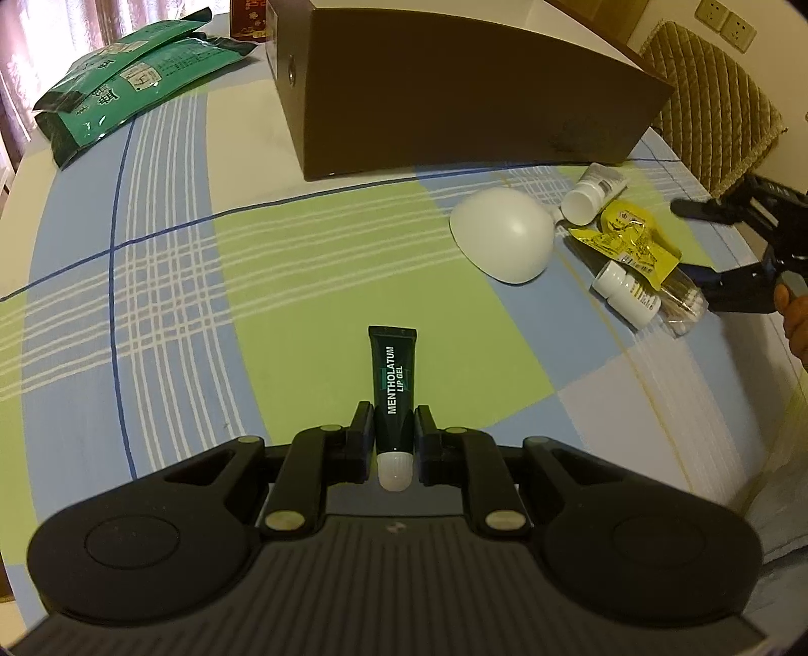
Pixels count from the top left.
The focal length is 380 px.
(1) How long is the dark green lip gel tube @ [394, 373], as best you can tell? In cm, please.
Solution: 6.2
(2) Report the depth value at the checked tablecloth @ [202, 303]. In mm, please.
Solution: 182
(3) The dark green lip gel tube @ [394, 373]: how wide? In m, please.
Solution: 0.014
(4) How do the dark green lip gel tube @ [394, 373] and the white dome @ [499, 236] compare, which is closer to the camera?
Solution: dark green lip gel tube
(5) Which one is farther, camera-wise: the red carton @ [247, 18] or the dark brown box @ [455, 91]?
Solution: red carton
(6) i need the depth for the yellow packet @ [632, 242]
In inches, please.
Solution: 9.4
